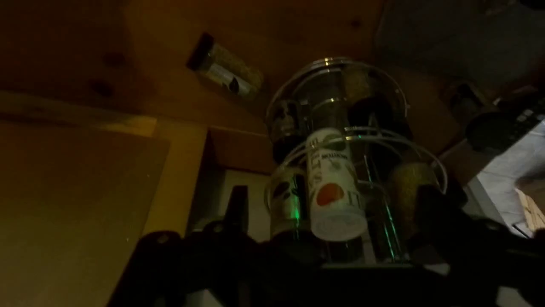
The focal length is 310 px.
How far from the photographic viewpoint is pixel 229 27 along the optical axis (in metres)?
0.363

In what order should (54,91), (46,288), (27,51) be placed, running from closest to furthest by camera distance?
1. (46,288)
2. (27,51)
3. (54,91)

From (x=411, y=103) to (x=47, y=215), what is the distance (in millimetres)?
464

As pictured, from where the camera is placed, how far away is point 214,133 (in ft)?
1.577

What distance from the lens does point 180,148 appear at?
432 mm

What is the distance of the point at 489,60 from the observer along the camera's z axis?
378 millimetres

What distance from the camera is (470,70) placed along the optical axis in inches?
15.32

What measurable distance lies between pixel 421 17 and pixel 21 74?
501mm

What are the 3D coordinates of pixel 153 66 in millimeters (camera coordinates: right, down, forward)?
(-154, -114, 399)

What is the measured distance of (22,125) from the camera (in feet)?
1.322

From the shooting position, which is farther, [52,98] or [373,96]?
[52,98]

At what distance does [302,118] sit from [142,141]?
21.8cm

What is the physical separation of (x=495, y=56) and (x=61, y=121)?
0.555m

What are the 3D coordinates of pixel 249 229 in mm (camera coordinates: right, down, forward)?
(-40, 118, 499)

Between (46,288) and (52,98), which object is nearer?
(46,288)

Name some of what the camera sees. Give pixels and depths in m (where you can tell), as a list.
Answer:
- top shelf [378, 137]: 0.275 m
- capped clear jar [232, 70]
- bottom shelf [327, 62]: 0.371 m
- Morton salt canister [334, 188]: 0.235 m

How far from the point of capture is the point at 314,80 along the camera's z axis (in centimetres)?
39.8

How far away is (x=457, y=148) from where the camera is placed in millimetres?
483
